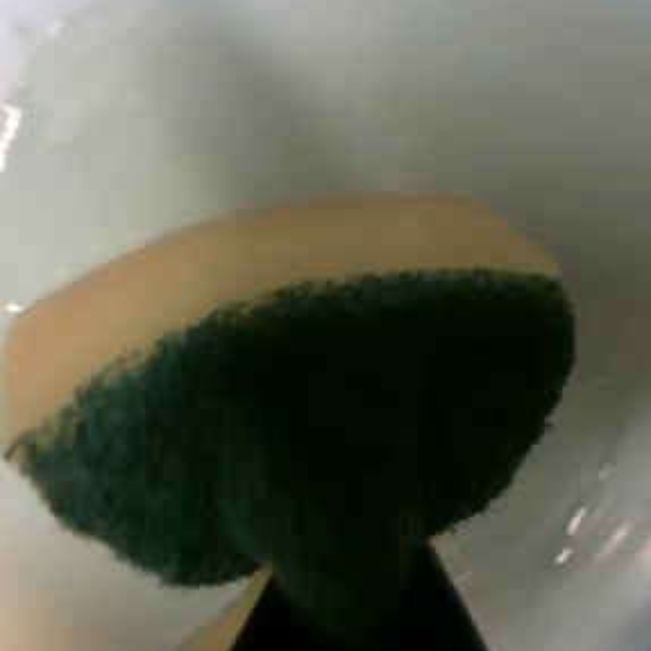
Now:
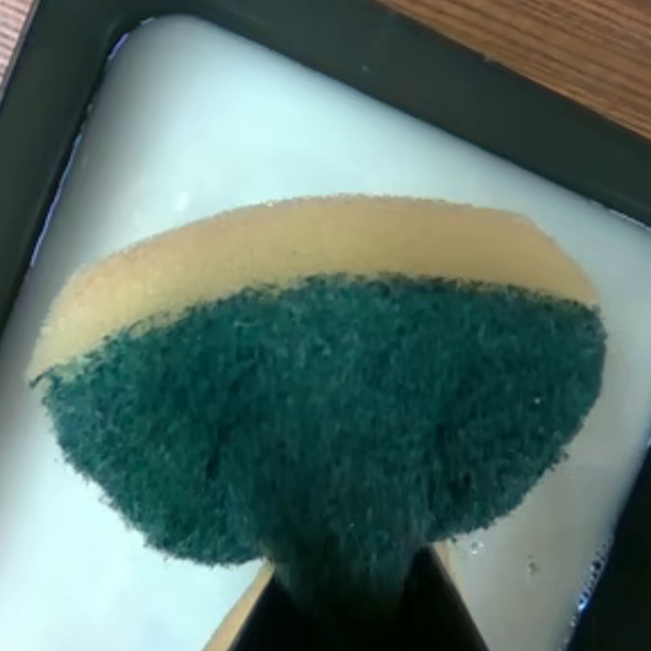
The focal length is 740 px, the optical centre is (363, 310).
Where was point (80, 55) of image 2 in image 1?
out of view
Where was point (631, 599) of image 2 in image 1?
out of view
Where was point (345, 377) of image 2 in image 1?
moved
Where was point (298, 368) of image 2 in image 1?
moved
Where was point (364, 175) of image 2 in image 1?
out of view
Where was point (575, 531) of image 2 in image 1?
out of view
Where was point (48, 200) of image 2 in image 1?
out of view
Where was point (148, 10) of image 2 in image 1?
out of view
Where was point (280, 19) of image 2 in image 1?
out of view
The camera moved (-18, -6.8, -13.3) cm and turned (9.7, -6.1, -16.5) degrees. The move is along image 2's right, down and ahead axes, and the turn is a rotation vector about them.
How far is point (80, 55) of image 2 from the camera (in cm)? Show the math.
Match in image 1: out of view, so can't triangulate
Estimated depth ≈ 15.5 cm
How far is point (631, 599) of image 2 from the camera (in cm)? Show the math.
Match in image 1: out of view, so can't triangulate
Estimated depth ≈ 19.6 cm
